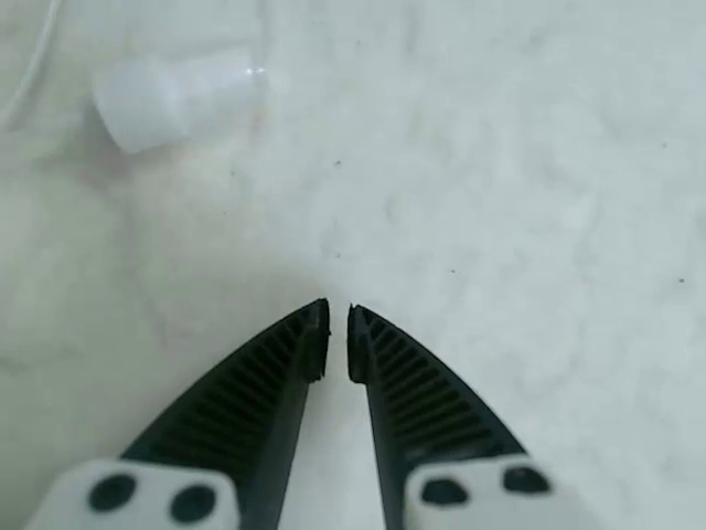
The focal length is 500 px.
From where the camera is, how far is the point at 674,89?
147 mm

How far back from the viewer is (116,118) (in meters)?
0.120

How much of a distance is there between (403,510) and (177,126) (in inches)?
4.06

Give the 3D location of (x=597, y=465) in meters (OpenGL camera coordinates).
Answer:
(0.065, -0.055, -0.138)

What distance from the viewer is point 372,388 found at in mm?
107

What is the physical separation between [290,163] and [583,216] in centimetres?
8.5

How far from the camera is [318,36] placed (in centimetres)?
14.3

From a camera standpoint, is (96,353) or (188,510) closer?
(188,510)

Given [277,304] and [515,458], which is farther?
[277,304]

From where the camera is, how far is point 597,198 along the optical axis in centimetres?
14.4

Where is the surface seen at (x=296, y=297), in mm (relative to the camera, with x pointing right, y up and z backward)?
(-19, -9, -139)

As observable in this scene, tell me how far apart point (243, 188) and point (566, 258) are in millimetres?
94

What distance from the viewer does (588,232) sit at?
14.3 centimetres

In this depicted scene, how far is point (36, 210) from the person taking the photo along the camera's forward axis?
0.450 feet

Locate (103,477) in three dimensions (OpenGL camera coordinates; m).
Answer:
(-0.038, -0.031, -0.073)

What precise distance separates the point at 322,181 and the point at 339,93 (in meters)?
0.026

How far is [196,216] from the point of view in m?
0.139

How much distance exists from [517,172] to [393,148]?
0.120 feet

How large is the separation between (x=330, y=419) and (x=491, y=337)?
0.050 m

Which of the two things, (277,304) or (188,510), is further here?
(277,304)

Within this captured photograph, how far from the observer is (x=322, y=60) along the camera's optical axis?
0.143 m
